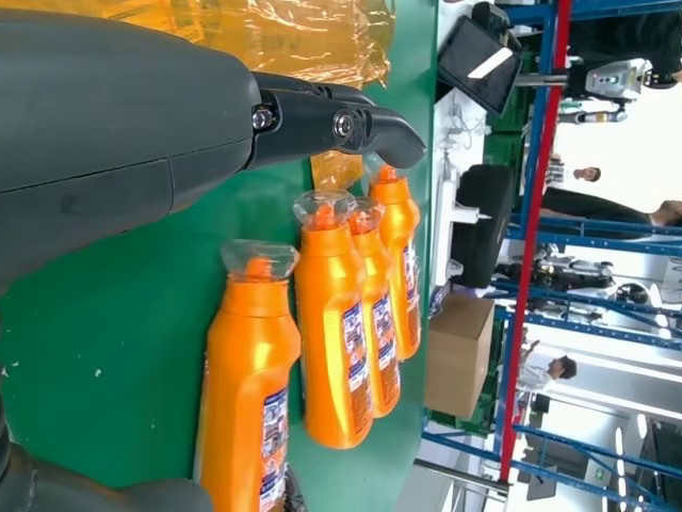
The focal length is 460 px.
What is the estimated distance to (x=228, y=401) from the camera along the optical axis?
1.177ft

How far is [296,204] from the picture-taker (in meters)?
0.47

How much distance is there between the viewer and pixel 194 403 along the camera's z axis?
0.38m

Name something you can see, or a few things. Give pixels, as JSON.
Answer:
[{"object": "bottles", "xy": [330, 320]}]

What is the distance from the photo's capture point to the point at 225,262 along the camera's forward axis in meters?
0.38

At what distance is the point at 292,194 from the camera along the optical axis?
471 millimetres

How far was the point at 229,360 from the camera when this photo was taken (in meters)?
0.36
